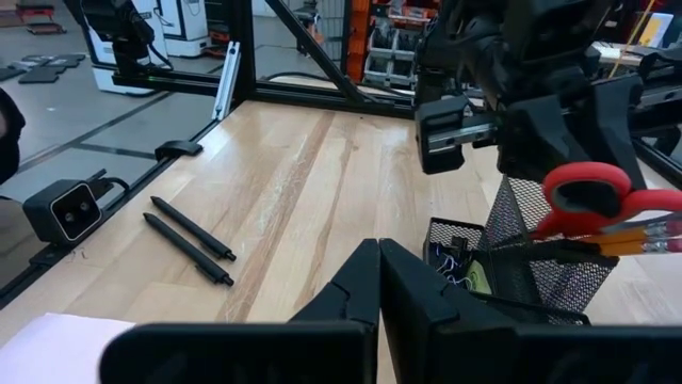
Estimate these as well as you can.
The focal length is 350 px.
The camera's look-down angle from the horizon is 34°.
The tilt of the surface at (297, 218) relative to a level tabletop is 0°.
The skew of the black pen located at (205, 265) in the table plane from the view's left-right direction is 38°.
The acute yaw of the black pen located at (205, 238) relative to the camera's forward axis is 55°.
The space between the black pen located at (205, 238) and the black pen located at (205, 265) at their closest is 10 mm.
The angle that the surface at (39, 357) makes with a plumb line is 88°.
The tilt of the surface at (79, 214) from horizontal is 85°.
